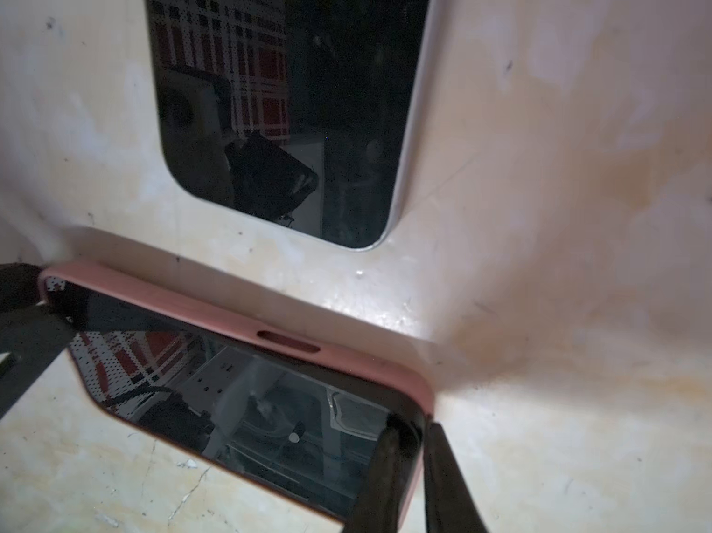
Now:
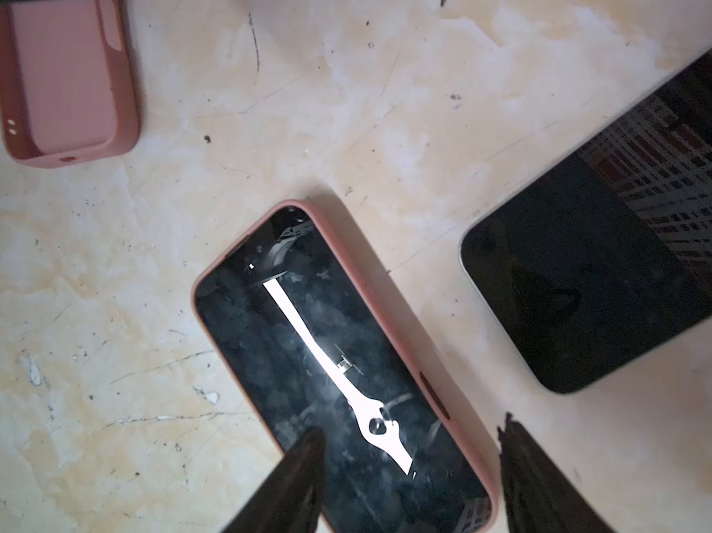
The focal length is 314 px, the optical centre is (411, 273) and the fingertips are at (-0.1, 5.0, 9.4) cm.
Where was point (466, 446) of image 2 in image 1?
[355, 361]
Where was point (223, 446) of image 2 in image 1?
[230, 492]
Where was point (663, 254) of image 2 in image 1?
out of view
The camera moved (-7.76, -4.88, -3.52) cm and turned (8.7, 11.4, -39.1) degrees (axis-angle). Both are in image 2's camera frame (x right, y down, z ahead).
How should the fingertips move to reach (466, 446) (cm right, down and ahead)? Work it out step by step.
Match in image 1: (355, 361)
Lens distortion: small
Corrected for the turn = (355, 361) rotated by (-8.7, -11.4, 39.1) degrees = (221, 335)
Shift in x = 221 − 466 = -245 px
Pixels from centre = 221 − 411 = -190 px
Depth = (focal length × move right − pixels from centre × move ahead) ÷ shift = (314 × (-7.76) − (-190) × (-3.52)) ÷ (-245) = (-2436.64 − 668.8) ÷ (-245) = -3105.44 ÷ (-245) = 12.7 cm
Right of the camera ≈ 2.2 cm
Down from the camera ≈ 6.6 cm
Offset = (right, down, depth) − fingertips = (2.2, 6.6, 12.7) − (-0.1, 5.0, 9.4) = (2.3, 1.6, 3.3) cm
Is that point where the fingertips would close? no
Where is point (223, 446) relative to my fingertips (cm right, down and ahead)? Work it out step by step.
Match in image 1: (230, 492)
Lens distortion: small
Corrected for the turn = (230, 492) rotated by (-8.7, -11.4, 39.1) degrees = (-46, 373)
Shift in x = -46 − 223 = -269 px
Pixels from centre = -46 − 411 = -457 px
Depth = (focal length × move right − pixels from centre × move ahead) ÷ shift = (314 × (-7.76) − (-457) × (-3.52)) ÷ (-269) = (-2436.64 − 1608.64) ÷ (-269) = -4045.28 ÷ (-269) = 15.0 cm
Right of the camera ≈ -9.0 cm
Down from the camera ≈ 7.8 cm
Offset = (right, down, depth) − fingertips = (-9.0, 7.8, 15.0) − (-0.1, 5.0, 9.4) = (-8.9, 2.8, 5.6) cm
Is that point where the fingertips would close? no
